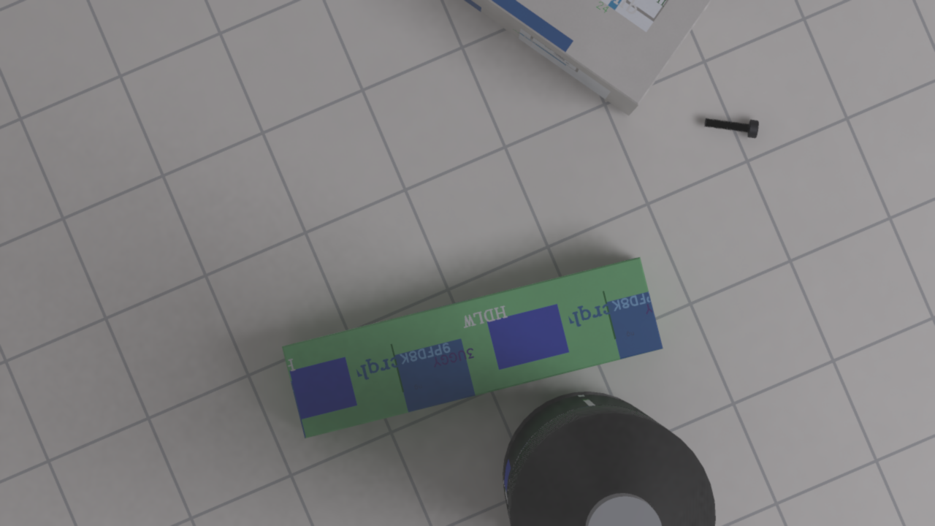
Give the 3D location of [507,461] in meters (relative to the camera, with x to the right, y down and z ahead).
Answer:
(0.020, 0.099, 1.216)

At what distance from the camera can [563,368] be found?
123.7cm

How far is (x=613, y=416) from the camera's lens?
1.039m

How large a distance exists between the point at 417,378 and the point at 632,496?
28.6 centimetres

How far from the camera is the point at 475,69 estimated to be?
1.276 m

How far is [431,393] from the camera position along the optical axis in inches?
48.70

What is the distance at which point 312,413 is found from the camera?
1.237 metres

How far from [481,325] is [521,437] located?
0.256 feet

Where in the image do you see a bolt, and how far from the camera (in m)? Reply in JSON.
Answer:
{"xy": [735, 126], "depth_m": 1.270}

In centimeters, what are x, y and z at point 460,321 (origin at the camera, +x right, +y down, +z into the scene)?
(-0.4, 3.0, 123.7)

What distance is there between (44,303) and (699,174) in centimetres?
35.0

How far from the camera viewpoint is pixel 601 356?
1.237 m

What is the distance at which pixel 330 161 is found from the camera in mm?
1276

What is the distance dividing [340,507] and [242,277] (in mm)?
131

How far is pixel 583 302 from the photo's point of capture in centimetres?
123.8
